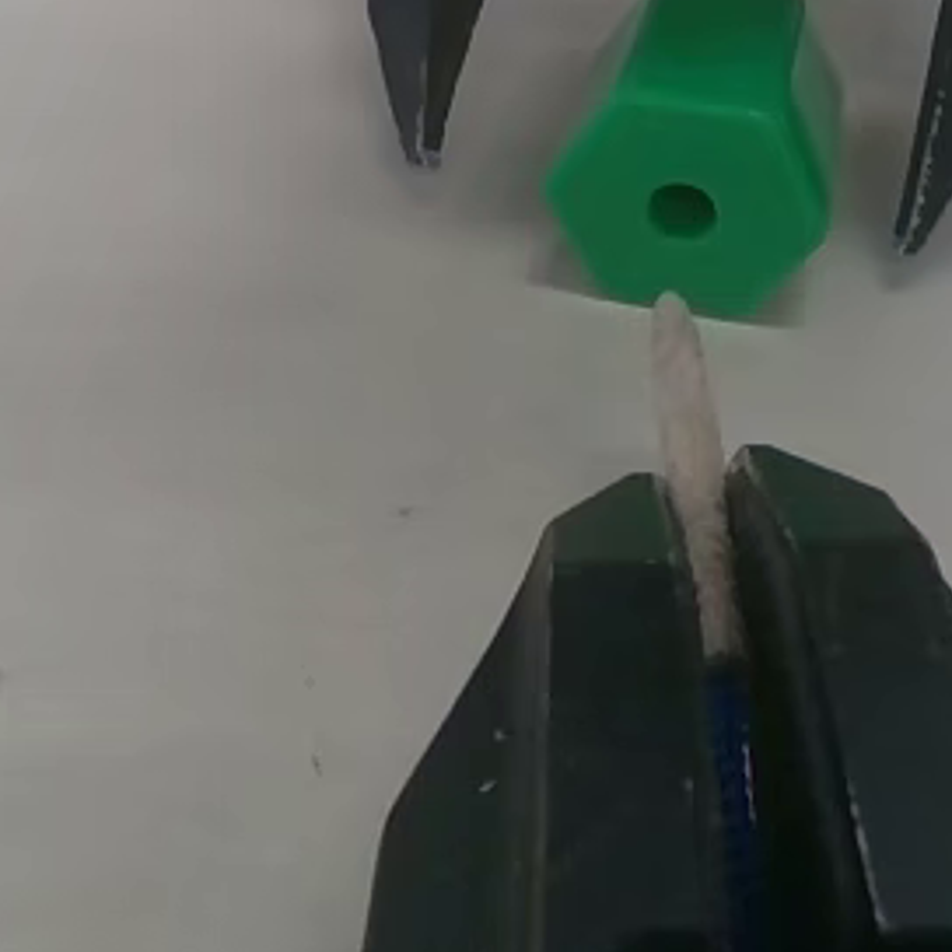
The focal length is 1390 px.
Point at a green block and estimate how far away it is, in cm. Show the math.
Position in the image: (694, 176)
Opposite edges: (581, 126), (834, 162)
Apparent size = √((834 − 581)² + (162 − 126)²) = 256 px
Actual size ≈ 2.8 cm
Depth = focal length × actual size ÷ apparent size = 1390 × 2.8 ÷ 256 = 15.2 cm
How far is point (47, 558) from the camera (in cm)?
13.0
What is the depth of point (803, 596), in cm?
7.5
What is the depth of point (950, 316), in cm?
15.9
